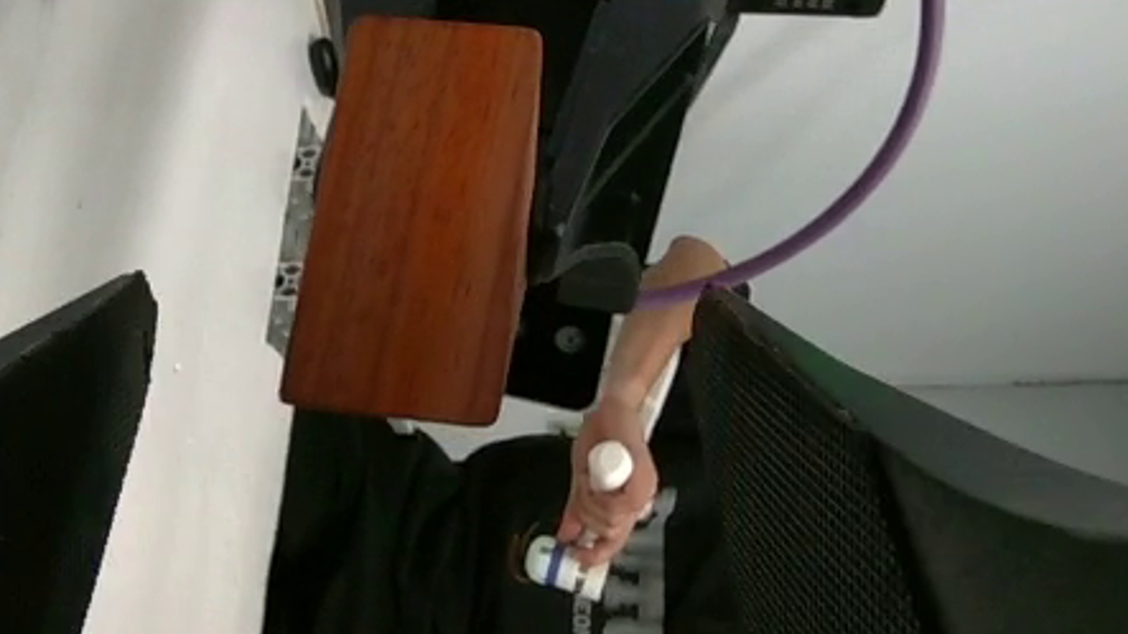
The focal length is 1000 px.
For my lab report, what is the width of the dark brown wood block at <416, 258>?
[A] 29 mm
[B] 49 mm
[A] 29 mm
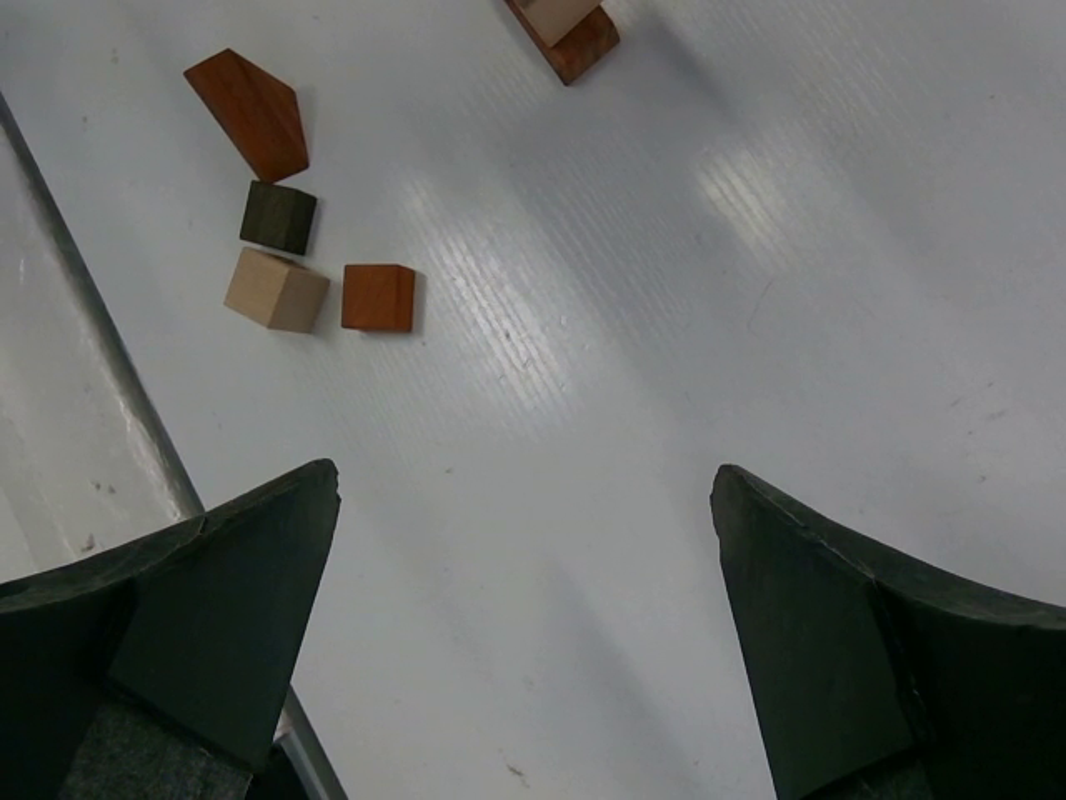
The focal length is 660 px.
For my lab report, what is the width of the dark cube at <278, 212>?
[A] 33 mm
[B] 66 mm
[A] 33 mm
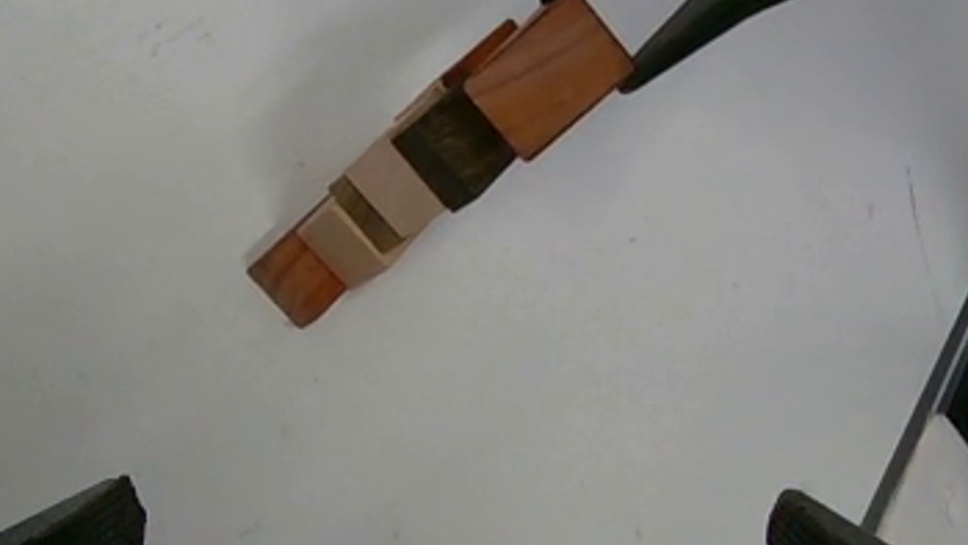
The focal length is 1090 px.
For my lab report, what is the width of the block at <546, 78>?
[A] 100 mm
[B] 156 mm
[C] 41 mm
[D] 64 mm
[C] 41 mm
